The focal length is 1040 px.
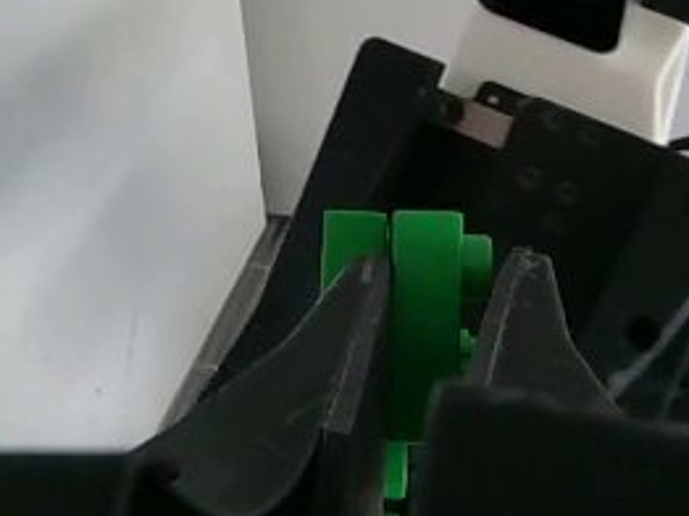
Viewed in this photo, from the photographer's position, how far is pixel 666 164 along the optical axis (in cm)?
22.7

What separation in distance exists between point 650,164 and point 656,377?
0.049 m

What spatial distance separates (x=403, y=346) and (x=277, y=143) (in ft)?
2.282

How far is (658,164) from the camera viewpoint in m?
0.232

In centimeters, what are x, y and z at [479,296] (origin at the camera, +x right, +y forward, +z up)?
(1.9, 14.1, -0.5)

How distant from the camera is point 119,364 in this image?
55.4cm

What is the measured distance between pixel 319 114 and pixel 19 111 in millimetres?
384

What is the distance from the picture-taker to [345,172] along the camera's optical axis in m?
0.242

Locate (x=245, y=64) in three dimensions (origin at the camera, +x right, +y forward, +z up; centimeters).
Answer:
(-6.8, 71.6, 13.4)

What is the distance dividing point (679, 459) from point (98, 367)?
1.680ft

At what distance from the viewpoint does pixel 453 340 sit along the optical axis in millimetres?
137

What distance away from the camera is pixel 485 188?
252mm

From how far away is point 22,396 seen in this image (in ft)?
1.510

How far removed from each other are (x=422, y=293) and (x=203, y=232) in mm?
532

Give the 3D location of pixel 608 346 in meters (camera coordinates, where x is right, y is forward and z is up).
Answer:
(0.055, 0.215, -0.018)

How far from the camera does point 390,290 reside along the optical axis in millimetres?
133

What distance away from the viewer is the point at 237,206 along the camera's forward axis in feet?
2.389
